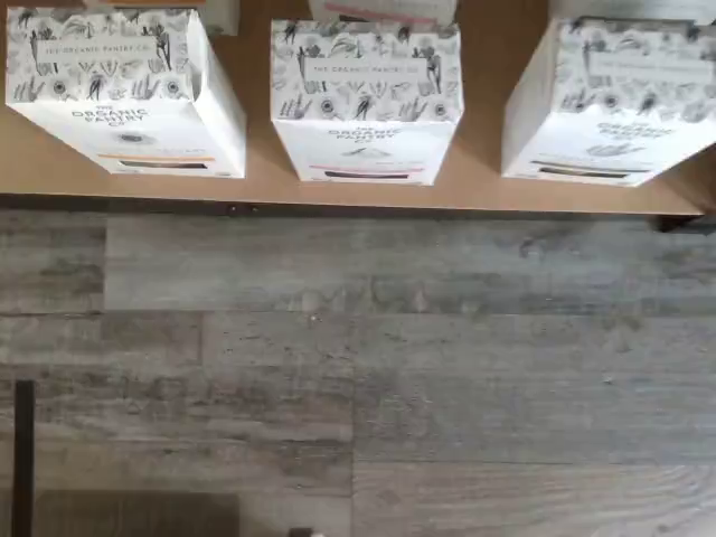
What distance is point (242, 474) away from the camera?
0.649 m

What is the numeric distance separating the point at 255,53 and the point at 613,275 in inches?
15.87

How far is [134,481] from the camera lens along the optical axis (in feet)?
2.128

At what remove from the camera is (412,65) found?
424 millimetres

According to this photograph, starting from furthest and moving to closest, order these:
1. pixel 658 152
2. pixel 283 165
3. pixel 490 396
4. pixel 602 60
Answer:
pixel 490 396
pixel 283 165
pixel 658 152
pixel 602 60

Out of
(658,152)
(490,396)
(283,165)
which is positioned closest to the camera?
(658,152)

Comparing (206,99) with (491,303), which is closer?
(206,99)

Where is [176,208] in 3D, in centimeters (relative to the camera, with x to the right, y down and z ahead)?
(-18.7, -7.0, 66.0)

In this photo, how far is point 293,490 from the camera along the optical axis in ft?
2.123

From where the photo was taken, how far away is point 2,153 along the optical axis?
603 millimetres

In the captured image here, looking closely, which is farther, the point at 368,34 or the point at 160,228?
the point at 160,228

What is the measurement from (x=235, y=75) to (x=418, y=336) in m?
0.299

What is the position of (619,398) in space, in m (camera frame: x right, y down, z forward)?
(0.243, 0.114, 0.655)

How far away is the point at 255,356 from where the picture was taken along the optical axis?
0.660 meters

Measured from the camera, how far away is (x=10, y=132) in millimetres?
605

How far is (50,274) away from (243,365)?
209 mm

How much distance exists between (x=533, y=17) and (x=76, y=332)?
0.523m

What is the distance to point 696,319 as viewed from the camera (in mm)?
663

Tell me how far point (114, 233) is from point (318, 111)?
1.098 feet

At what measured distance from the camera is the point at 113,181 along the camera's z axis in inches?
23.81

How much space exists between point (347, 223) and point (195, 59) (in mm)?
275

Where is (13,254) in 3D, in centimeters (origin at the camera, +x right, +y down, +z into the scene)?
(-34.8, -2.6, 66.9)

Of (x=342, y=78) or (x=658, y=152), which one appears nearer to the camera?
(x=342, y=78)
